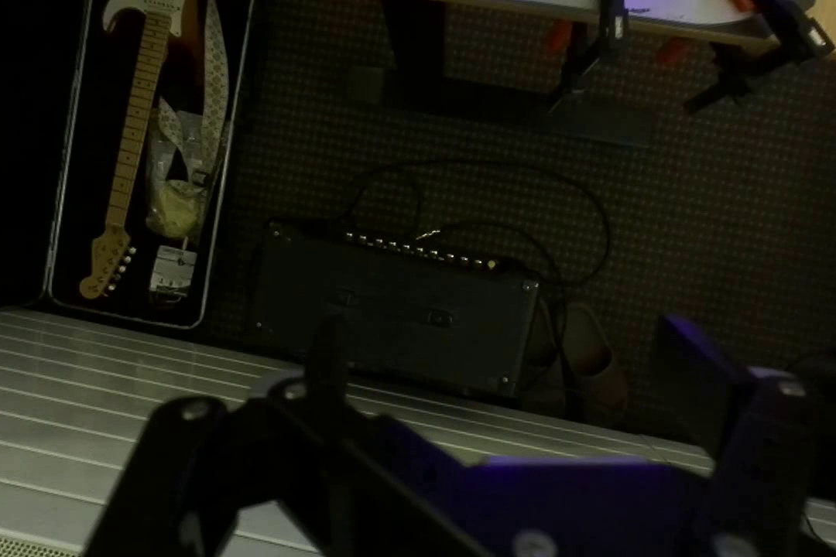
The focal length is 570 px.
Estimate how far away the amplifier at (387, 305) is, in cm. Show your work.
Actual size ≈ 47.3 cm
Endpoints: (256, 282), (528, 331)
Size in pixels = sqrt((528 - 256)^2 + (331 - 282)^2) = 276 px
Distance = focal length * actual size / size in pixels = 570 * 47.3 / 276 = 97.7 cm
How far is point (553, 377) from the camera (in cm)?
129.1
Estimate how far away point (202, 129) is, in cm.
121.4
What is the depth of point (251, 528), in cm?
55.5
